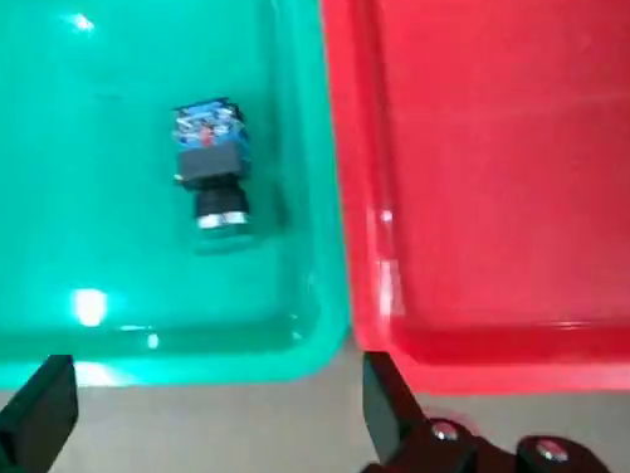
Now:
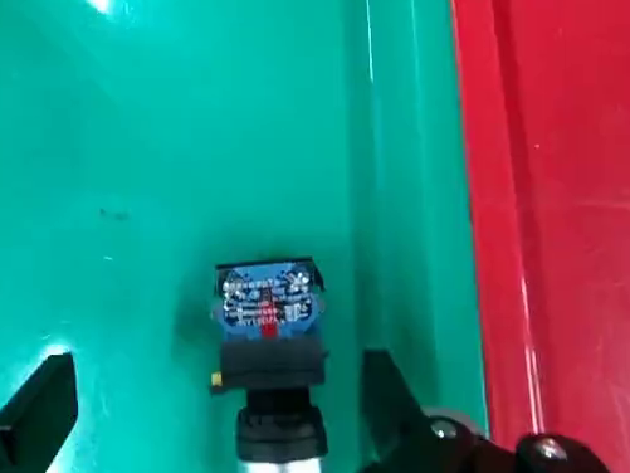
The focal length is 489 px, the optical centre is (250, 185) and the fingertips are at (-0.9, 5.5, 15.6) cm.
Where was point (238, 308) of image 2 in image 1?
[187, 133]
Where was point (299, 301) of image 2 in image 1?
[223, 123]
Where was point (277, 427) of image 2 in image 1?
[216, 195]
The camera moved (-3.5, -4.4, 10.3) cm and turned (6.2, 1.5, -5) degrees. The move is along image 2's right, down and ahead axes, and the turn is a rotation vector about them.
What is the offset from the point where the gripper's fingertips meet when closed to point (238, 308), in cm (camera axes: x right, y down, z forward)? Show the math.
Same point in image 1: (187, 133)
Lens distortion: small
Without the rotation = (187, 133) rotated by (-6.2, -1.5, 5) degrees = (177, 180)
Shift in y = 180 - 308 = -128 px
Pixels from centre = 180 - 185 = -5 px
Depth = (focal length * move down - pixels from centre * move ahead) / shift = (489 * (-4.4) - (-5) * 10.3) / (-128) = (-2151.6 - (-51.5)) / (-128) = -2100.1 / (-128) = 16.4 cm
Right of the camera = (x - centre x) * depth / focal length = (238 - 250) * 16.4 / 489 = -0.4 cm
Down from the camera = (y - centre y) * depth / focal length = (308 - 185) * 16.4 / 489 = 4.1 cm
Offset = (right, down, depth) - fingertips = (-0.4, 4.1, 16.4) - (-0.9, 5.5, 15.6) = (0.5, -1.4, 0.8) cm
Between the fingers? maybe
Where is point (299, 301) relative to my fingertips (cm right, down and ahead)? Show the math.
Same point in image 1: (223, 123)
Lens distortion: small
Without the rotation = (223, 123) rotated by (-6.2, -1.5, 5) degrees = (214, 173)
Shift in y = 173 - 301 = -128 px
Pixels from centre = 173 - 185 = -12 px
Depth = (focal length * move down - pixels from centre * move ahead) / shift = (489 * (-4.4) - (-12) * 10.3) / (-128) = (-2151.6 - (-123.6)) / (-128) = -2028 / (-128) = 15.8 cm
Right of the camera = (x - centre x) * depth / focal length = (299 - 250) * 15.8 / 489 = 1.6 cm
Down from the camera = (y - centre y) * depth / focal length = (301 - 185) * 15.8 / 489 = 3.7 cm
Offset = (right, down, depth) - fingertips = (1.6, 3.7, 15.8) - (-0.9, 5.5, 15.6) = (2.5, -1.8, 0.2) cm
Between the fingers? maybe
